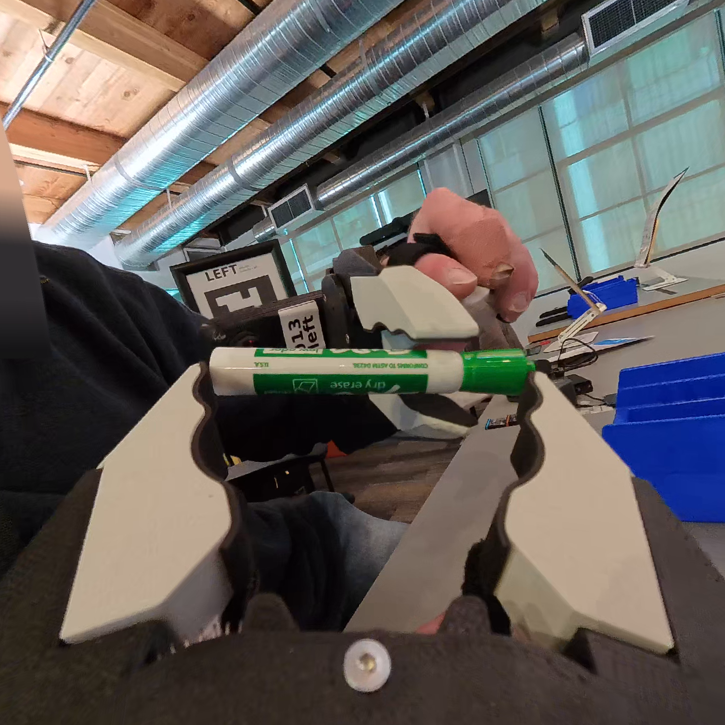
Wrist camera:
distance from camera to point (x=421, y=172) (feet) = 17.1
distance from camera to point (x=15, y=41) (feet) = 9.1
distance from camera to point (x=545, y=81) (feet) = 13.0
distance from camera to point (x=634, y=93) (feet) = 13.9
distance from camera to point (x=429, y=444) (feet) = 10.0
distance from camera to point (x=309, y=327) (feet) = 0.9
d(point (x=429, y=444), point (x=634, y=93)) (feet) = 13.8
